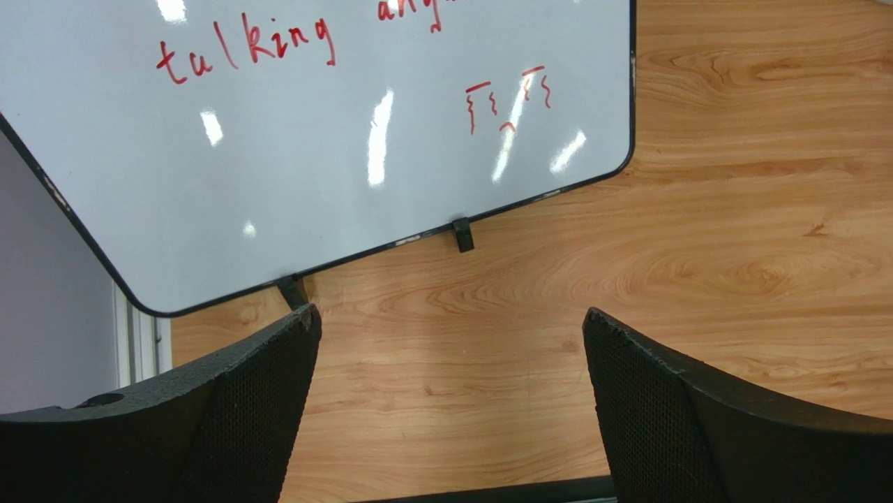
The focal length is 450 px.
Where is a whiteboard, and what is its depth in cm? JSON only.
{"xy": [237, 163], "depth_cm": 30.8}
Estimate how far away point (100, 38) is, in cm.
25.7
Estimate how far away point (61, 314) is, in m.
0.361
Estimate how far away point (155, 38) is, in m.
0.264
